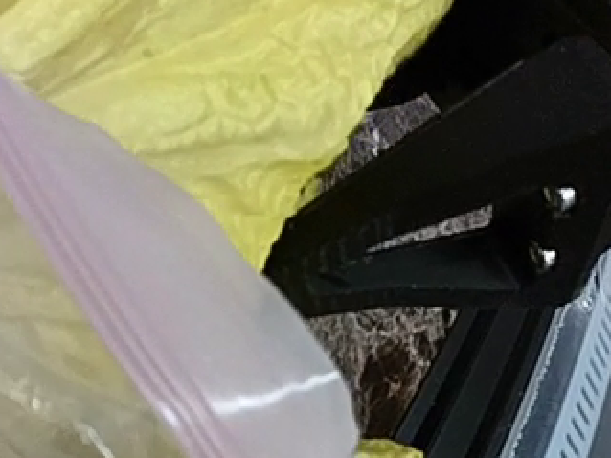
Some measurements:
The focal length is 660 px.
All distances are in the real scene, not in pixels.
Between point (385, 225) and point (357, 223), what's the distance?

Looks like 0.5 cm.

How far do you reckon point (60, 23) is from point (525, 366)?

Estimated: 26.7 cm.

depth of point (395, 25)

Depth: 10.1 cm.

How far away from the viewer does point (479, 451) sit?

It's roughly 25.5 cm from the lens.

In this picture, how far from the camera is point (525, 366)?

The camera is 29.3 cm from point (525, 366).

